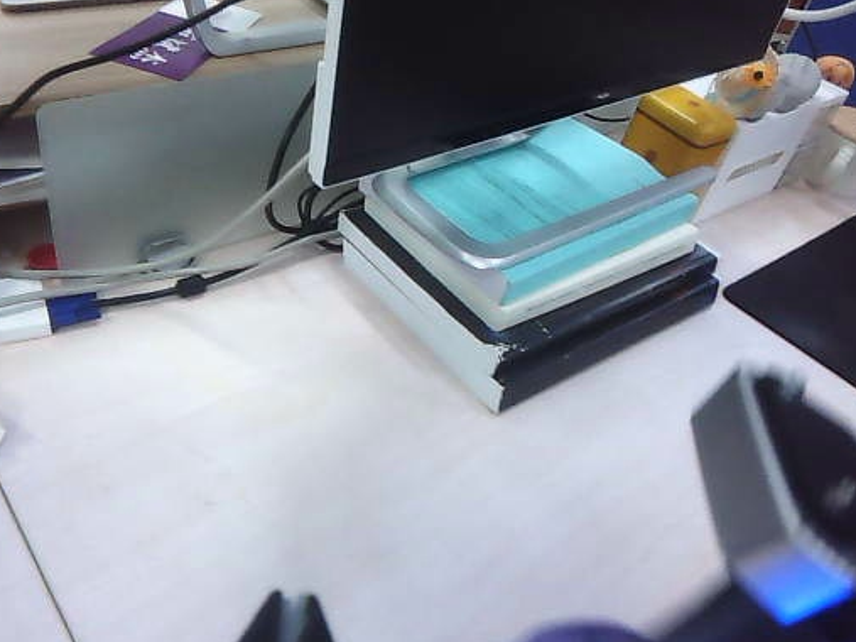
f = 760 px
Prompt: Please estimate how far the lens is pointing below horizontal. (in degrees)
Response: 40

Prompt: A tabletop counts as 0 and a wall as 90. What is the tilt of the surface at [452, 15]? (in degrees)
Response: 88

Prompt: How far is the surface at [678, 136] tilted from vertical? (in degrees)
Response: 0

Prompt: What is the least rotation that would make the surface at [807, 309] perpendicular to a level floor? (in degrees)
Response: 89

